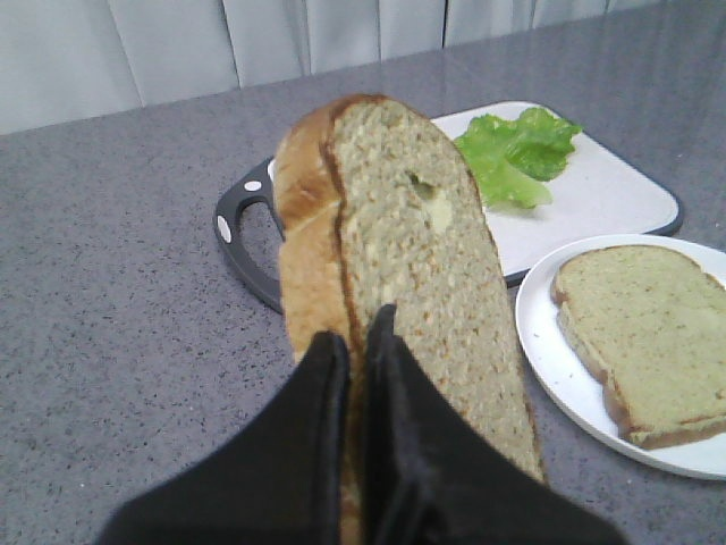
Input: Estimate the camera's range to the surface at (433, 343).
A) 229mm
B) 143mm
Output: B
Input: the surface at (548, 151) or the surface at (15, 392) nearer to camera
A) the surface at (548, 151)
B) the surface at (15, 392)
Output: B
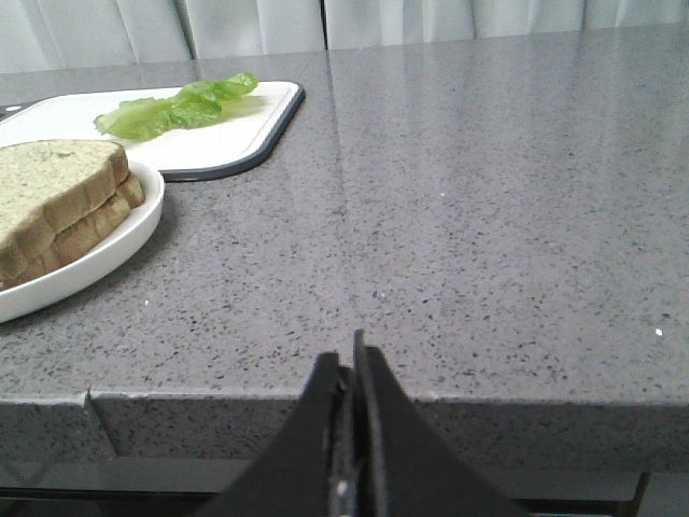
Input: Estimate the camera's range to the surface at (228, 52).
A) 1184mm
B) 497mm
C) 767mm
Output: C
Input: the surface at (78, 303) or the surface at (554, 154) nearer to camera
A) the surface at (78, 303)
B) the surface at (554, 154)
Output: A
